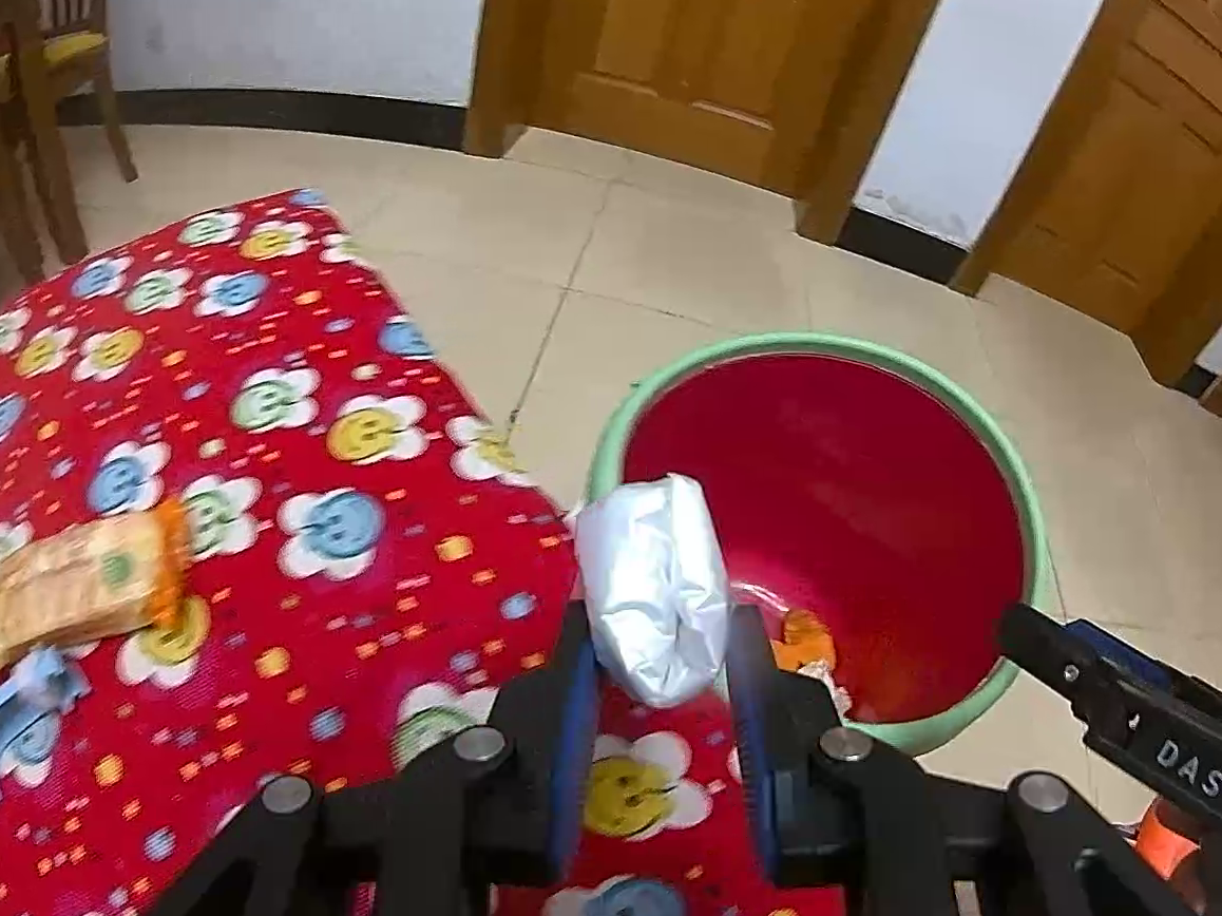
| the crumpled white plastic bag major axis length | 0.037 m |
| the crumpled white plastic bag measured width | 0.022 m |
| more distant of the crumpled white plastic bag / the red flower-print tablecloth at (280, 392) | The red flower-print tablecloth |
